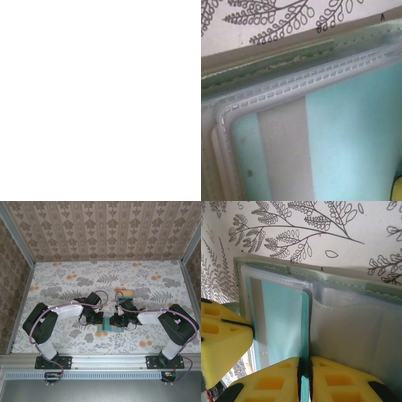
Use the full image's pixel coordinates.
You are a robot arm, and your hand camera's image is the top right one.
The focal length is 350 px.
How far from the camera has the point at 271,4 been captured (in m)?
0.082

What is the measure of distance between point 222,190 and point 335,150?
0.107 feet

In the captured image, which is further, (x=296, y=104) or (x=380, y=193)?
(x=380, y=193)

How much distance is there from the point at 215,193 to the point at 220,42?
0.035 m

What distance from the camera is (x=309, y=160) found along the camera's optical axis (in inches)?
3.54

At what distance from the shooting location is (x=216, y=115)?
73mm

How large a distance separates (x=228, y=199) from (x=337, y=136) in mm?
33

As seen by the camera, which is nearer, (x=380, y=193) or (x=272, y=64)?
(x=272, y=64)

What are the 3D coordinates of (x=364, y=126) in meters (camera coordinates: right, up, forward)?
(0.017, -0.007, 0.098)

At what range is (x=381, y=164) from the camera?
0.351 feet

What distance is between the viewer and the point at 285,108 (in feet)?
0.269

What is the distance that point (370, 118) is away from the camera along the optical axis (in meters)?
0.099

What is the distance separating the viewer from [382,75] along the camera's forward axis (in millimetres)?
98

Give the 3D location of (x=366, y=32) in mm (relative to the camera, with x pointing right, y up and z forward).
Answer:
(18, 18, 99)

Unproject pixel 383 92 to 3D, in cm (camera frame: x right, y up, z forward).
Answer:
(2.2, 0.2, 9.9)

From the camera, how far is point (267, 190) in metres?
0.084

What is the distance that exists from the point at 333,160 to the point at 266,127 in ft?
0.080

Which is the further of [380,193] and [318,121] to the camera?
[380,193]

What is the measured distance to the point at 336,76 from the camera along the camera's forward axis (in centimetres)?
8.9

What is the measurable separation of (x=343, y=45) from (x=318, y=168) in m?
0.033
